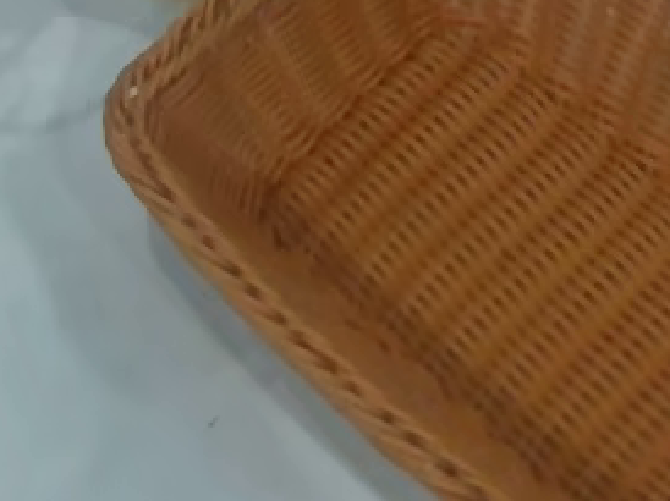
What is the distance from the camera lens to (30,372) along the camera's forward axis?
0.58 m

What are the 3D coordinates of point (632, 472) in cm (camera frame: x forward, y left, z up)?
(53.5, -10.4, -7.9)

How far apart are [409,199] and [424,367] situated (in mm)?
70

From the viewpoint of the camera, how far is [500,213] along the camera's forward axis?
58.2cm

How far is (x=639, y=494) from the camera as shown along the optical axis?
20.96 inches

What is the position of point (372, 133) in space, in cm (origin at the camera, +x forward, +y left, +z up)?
(60.1, -1.5, 4.7)

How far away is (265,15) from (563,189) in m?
0.13

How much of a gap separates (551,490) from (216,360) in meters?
0.14

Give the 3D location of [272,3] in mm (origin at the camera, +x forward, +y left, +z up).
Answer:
(549, 23, 91)

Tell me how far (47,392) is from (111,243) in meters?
0.07

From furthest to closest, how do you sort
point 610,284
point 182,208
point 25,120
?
point 25,120 > point 610,284 > point 182,208

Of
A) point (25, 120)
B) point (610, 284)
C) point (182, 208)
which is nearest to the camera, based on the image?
point (182, 208)

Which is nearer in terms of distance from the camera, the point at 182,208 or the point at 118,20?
the point at 182,208

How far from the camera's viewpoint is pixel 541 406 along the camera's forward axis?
548 millimetres

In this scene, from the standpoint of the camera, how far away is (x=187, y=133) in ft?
1.80

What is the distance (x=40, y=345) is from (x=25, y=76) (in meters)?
0.13

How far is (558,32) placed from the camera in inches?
23.39

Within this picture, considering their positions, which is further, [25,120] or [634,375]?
[25,120]

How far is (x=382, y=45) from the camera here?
608 millimetres

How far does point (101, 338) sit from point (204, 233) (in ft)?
0.34

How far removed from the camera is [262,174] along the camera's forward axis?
0.59 metres

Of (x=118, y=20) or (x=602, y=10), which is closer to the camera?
(x=602, y=10)

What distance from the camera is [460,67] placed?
0.61 metres
